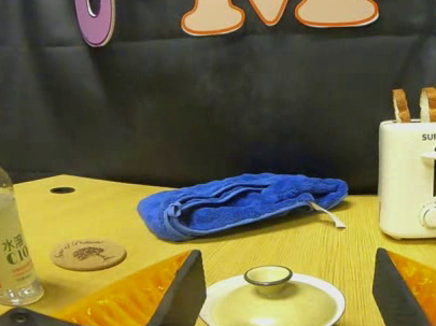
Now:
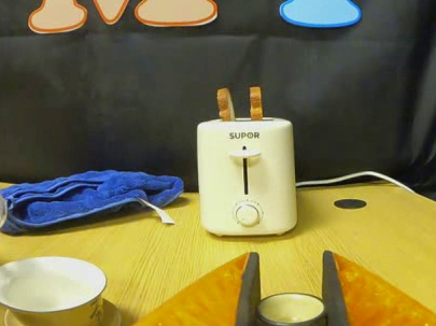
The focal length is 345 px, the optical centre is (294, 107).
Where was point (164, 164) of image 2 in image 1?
[323, 166]
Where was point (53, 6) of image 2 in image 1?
[207, 8]
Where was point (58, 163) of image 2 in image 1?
[215, 166]
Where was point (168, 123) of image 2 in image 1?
[332, 125]
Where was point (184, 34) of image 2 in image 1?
[345, 35]
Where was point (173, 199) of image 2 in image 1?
[338, 202]
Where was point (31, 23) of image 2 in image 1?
[185, 25]
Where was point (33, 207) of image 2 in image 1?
[200, 213]
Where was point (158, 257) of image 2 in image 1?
[342, 263]
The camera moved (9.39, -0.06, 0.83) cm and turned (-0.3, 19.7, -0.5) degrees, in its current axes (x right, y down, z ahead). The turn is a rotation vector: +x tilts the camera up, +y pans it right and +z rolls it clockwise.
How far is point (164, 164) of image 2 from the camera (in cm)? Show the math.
Match in image 1: (323, 166)
Lens distortion: too large to triangulate
Estimated depth ≈ 65.4 cm
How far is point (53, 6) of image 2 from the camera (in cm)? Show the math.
Match in image 1: (207, 8)
Lens distortion: too large to triangulate
Estimated depth ≈ 54.0 cm
